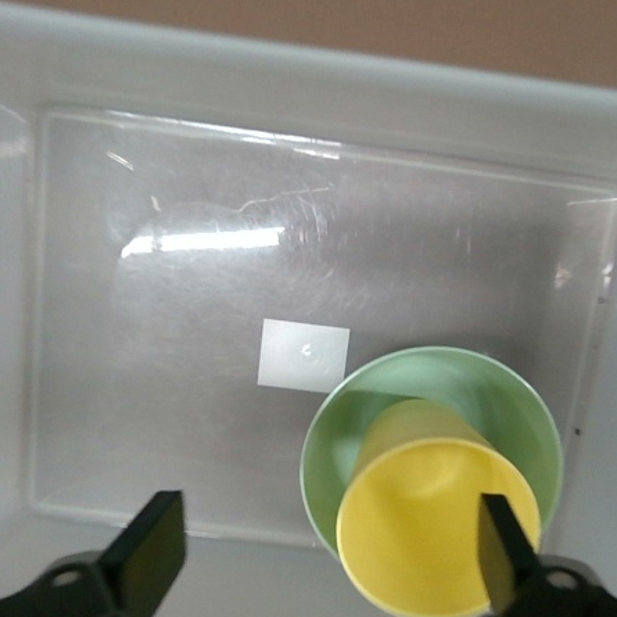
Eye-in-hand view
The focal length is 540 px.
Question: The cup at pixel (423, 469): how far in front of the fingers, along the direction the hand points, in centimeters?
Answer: That'd be 11.5 centimeters.

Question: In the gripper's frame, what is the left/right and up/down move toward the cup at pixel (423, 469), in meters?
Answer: The sideways and vertical offset from the gripper's axis to the cup at pixel (423, 469) is 0.041 meters to the right and 0.023 meters down.

